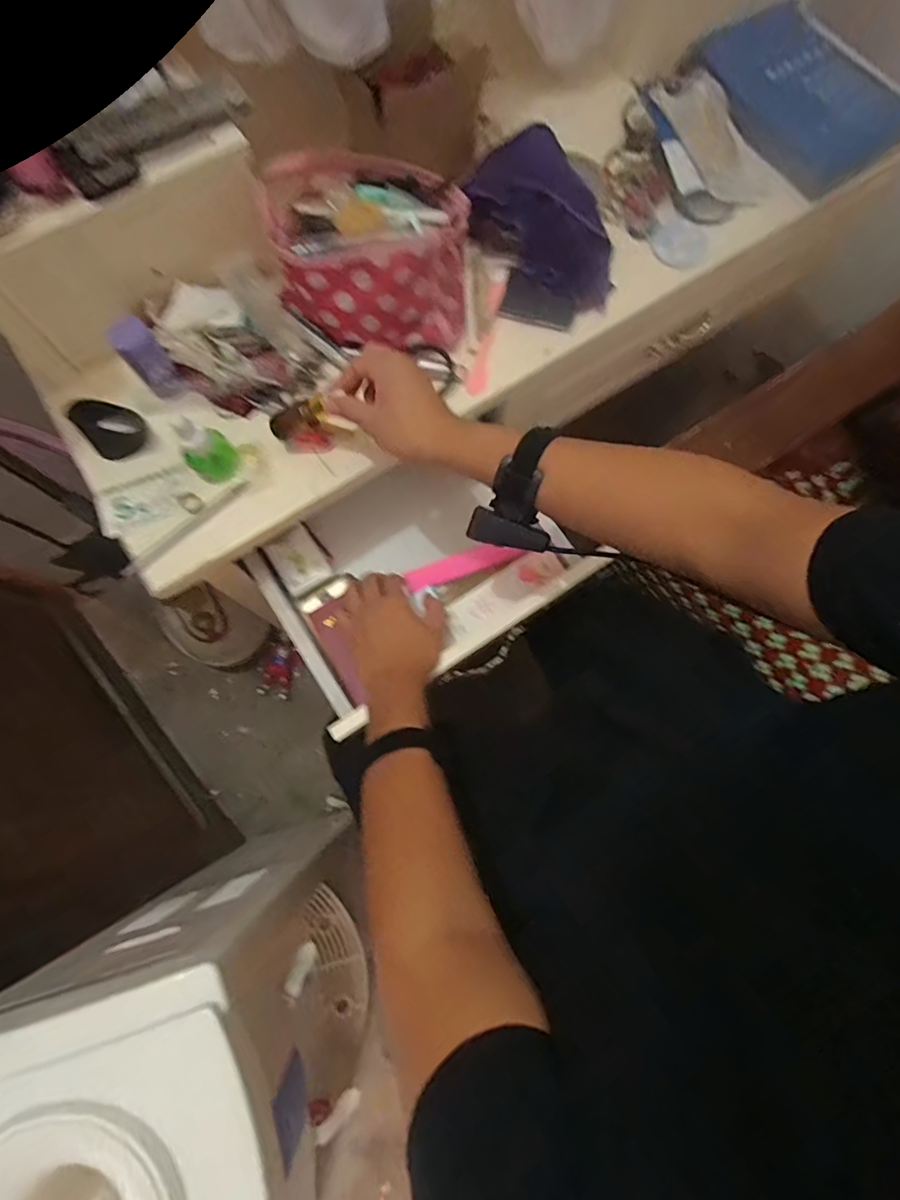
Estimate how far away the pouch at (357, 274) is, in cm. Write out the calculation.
Endpoints: (262, 209), (470, 209)
True span ≈ 20.3 cm
Span in the image = 470 − 262 = 208 px
Focal length ≈ 530 px
Distance = focal length × true span / span in the image = 530 × 20.3 / 208 = 51.7 cm
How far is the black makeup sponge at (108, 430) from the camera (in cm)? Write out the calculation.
Endpoints: (82, 399), (132, 456)
True span ≈ 7.4 cm
Span in the image = √((132 − 82)² + (456 − 399)²) = 76 px
Distance = focal length × true span / span in the image = 530 × 7.4 / 76 = 51.6 cm
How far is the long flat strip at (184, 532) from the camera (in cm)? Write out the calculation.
Endpoints: (127, 557), (247, 487)
True span ≈ 13.1 cm
Span in the image = √((247 − 127)² + (557 − 487)²) = 139 px
Distance = focal length × true span / span in the image = 530 × 13.1 / 139 = 49.9 cm
